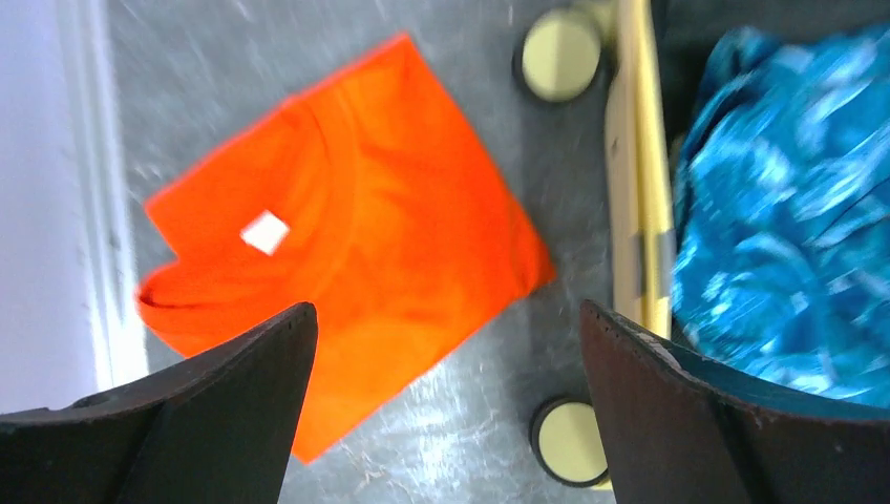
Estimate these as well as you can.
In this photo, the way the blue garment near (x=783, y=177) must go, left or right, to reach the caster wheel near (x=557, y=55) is left.
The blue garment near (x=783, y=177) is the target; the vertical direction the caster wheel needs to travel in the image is down.
